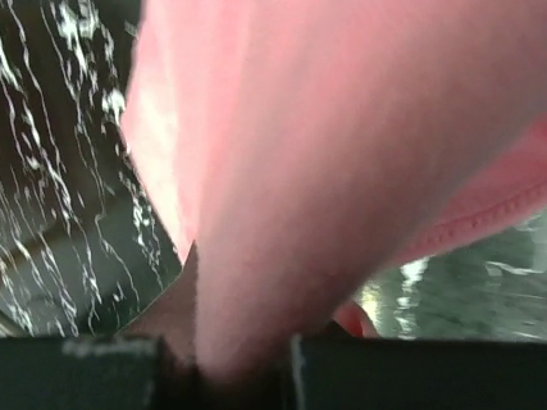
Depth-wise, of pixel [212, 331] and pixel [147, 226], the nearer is pixel [212, 331].
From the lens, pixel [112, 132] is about 313mm away.
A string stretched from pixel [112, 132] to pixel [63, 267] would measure 211mm.
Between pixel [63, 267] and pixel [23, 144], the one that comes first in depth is pixel [23, 144].
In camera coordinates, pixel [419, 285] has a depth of 227mm.
